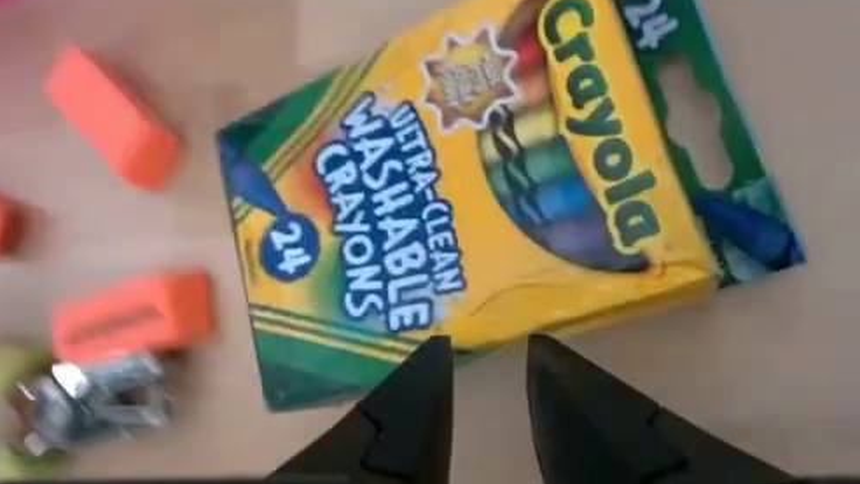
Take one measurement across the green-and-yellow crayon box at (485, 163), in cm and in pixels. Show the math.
True size ≈ 9.5 cm
Edge pixels: (236, 239), (654, 113)
Size in the image = √((654 − 236)² + (239 − 113)²) = 437 px
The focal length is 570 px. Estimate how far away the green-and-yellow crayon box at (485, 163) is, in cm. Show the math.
Distance = focal length × true size / size in the image = 570 × 9.5 / 437 = 12.4 cm
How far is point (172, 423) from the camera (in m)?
0.178
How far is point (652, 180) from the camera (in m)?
0.100
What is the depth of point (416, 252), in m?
0.117
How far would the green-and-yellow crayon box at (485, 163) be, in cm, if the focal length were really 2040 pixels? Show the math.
Distance = focal length × true size / size in the image = 2040 × 9.5 / 437 = 44.3 cm
